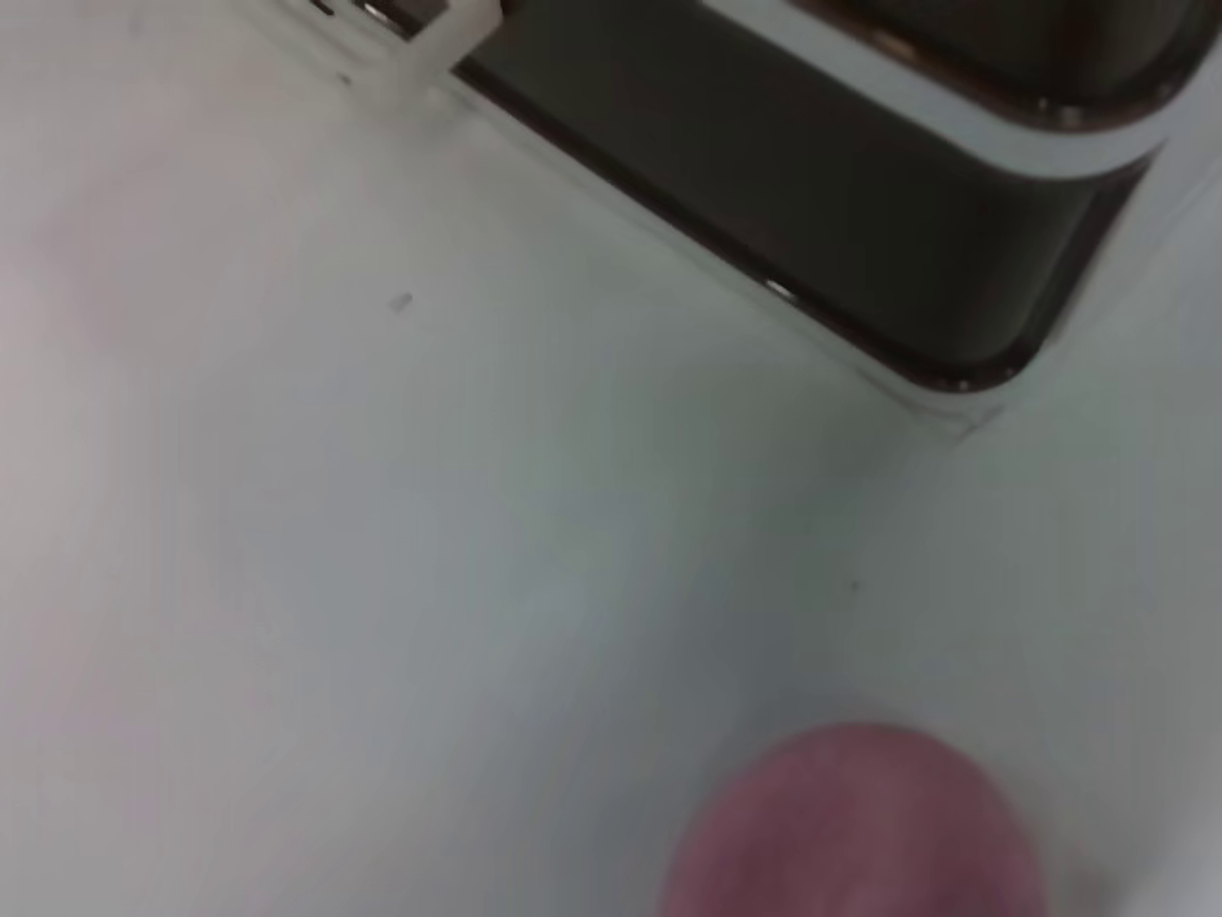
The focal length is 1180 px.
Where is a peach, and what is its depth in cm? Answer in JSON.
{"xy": [858, 824], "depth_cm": 20.7}
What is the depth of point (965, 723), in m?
0.218
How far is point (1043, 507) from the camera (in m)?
0.230
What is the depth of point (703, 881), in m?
0.211
